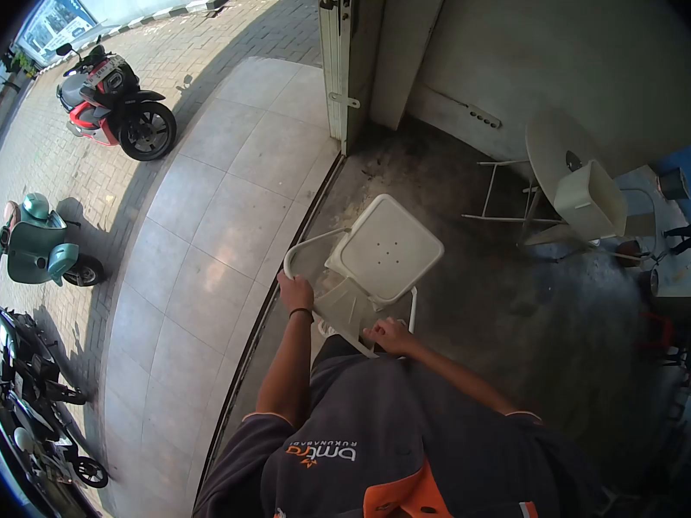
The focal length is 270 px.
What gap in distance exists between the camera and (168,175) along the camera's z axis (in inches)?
59.77

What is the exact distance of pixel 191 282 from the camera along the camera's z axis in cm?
145.6

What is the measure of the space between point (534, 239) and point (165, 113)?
262.6 cm

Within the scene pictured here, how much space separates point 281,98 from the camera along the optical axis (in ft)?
5.091

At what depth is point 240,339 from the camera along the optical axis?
4.594 feet

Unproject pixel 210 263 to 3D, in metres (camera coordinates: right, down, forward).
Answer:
(-0.808, 0.025, 1.455)

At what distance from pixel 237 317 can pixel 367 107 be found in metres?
1.414

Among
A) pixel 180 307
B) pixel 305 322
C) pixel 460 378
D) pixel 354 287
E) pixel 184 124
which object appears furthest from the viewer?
pixel 184 124

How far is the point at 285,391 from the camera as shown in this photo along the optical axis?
409 mm

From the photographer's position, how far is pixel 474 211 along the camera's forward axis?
1474mm

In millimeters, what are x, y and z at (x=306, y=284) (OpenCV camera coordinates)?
(-85, 55, 574)

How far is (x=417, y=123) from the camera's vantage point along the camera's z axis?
1496 millimetres

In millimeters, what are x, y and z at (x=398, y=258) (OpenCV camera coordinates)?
(205, -2, 1029)

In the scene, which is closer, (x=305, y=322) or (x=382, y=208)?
(x=305, y=322)

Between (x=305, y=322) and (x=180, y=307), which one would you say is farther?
(x=180, y=307)

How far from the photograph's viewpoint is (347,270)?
3.337ft

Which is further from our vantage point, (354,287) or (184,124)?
(184,124)

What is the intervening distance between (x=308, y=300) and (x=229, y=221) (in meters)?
1.145

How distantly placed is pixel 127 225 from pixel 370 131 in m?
1.932

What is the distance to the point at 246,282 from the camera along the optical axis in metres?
1.451

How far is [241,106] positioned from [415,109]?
1.185 m

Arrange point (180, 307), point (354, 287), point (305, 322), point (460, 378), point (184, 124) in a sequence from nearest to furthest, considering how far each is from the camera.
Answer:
point (460, 378) → point (305, 322) → point (354, 287) → point (180, 307) → point (184, 124)

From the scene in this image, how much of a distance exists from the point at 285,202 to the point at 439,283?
1.025m
